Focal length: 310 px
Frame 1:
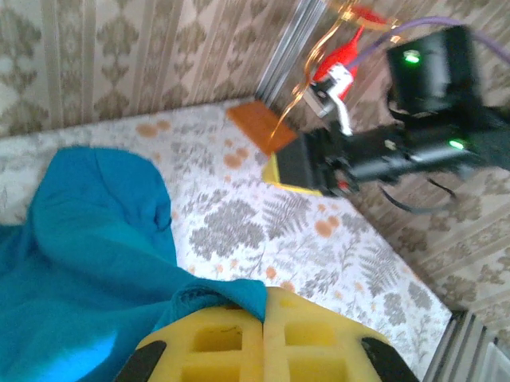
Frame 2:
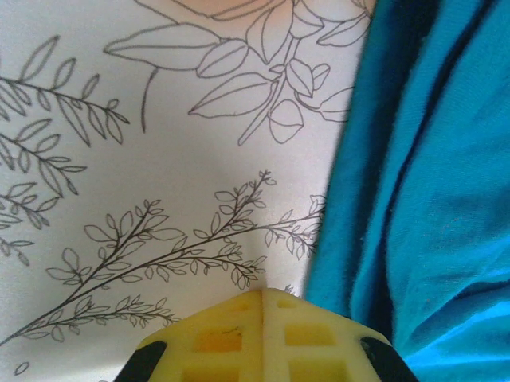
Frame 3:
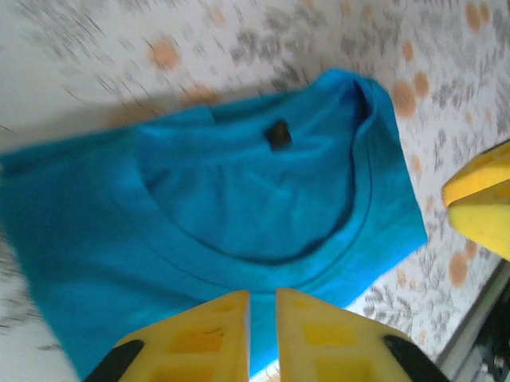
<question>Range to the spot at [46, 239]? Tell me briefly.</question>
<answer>Looks like 13.0 cm.</answer>
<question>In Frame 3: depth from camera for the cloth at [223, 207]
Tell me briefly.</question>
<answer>Around 16.6 cm.</answer>
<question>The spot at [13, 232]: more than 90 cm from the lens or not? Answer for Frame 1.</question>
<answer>Nope.</answer>
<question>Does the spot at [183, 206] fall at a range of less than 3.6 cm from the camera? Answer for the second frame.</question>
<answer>Nope.</answer>
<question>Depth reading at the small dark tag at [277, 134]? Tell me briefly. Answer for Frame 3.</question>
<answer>I'd estimate 18.1 cm.</answer>
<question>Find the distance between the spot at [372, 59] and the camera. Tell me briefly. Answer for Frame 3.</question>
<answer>Roughly 29.0 cm from the viewpoint.</answer>
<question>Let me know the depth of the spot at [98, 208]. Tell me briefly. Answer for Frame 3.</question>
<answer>The spot at [98, 208] sits about 13.6 cm away.</answer>
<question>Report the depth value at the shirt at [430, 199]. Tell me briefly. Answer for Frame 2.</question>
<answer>9.5 cm, roughly.</answer>
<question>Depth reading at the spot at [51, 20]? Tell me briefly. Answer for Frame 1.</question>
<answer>Around 40.8 cm.</answer>
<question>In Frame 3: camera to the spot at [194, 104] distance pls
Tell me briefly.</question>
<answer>Its depth is about 19.2 cm.</answer>
